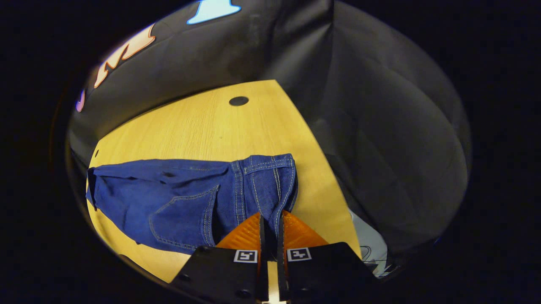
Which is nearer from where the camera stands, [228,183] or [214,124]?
[228,183]

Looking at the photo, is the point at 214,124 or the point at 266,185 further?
the point at 214,124

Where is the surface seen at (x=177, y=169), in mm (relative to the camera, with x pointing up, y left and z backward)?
(-24, 135, -159)

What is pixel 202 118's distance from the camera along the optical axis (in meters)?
0.232

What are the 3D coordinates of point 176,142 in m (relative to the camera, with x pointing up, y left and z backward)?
(0.026, 0.170, -0.196)

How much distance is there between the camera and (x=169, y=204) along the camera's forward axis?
122 mm

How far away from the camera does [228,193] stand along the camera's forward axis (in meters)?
0.139

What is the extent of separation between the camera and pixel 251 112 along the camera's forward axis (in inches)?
9.18

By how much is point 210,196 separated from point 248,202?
0.046m

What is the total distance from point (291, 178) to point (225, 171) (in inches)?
3.11

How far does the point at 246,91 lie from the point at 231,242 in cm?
32.4

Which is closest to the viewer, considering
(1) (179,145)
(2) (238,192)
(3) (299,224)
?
(3) (299,224)

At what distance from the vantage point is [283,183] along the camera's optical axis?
0.141 m

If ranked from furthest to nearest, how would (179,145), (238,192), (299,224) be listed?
(179,145), (238,192), (299,224)

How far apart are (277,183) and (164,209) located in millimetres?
149

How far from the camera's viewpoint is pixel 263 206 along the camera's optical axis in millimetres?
125

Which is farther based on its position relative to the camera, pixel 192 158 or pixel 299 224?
pixel 192 158

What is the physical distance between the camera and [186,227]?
4.26 inches

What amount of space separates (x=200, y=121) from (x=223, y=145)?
91 millimetres

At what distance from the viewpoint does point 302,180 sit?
15.3cm

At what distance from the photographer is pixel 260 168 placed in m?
0.151

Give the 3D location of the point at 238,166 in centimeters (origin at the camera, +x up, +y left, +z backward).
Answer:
(-1.5, 3.9, -15.9)

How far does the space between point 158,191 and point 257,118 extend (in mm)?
206
